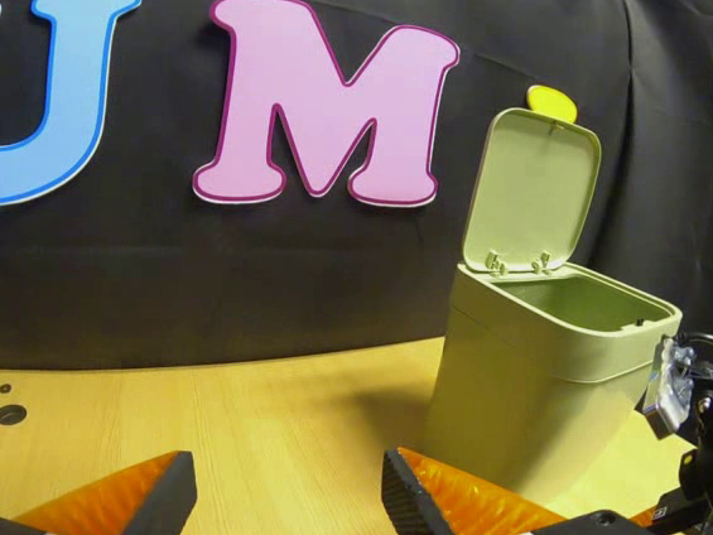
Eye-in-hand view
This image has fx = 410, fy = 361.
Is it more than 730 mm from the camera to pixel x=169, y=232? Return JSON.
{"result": false}

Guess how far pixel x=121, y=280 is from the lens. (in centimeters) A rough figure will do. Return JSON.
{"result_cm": 44}

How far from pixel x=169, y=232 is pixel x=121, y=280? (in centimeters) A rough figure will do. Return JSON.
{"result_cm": 10}

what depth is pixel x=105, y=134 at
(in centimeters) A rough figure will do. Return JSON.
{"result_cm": 35}

